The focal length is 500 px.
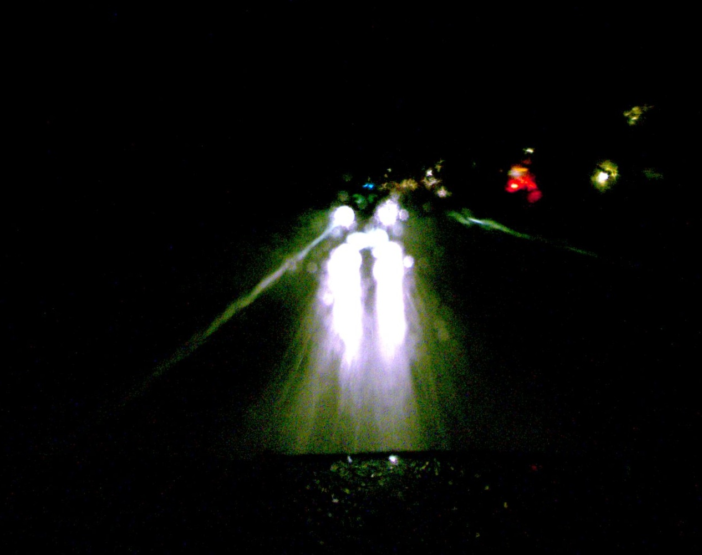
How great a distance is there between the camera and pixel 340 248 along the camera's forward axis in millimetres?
15283

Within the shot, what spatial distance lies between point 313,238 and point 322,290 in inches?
348

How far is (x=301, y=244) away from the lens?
1557 centimetres

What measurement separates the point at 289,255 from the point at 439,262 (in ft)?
12.8

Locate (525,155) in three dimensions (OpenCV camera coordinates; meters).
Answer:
(6.22, -4.29, 17.34)

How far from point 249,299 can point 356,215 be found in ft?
28.5

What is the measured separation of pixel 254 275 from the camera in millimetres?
10003

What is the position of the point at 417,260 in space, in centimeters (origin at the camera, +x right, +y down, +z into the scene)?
(159, -40, 1211)

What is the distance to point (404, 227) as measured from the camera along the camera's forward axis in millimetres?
22101

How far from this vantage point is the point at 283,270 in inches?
423

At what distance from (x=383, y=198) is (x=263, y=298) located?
11.1 m

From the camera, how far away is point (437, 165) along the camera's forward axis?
187 feet

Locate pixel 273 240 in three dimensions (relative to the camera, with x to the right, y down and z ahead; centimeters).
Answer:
(-232, -109, 1527)

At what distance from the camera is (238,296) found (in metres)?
7.80

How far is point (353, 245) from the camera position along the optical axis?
1626 cm

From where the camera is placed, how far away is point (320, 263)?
12470mm

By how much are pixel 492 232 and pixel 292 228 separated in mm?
7593

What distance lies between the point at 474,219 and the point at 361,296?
54.5 ft
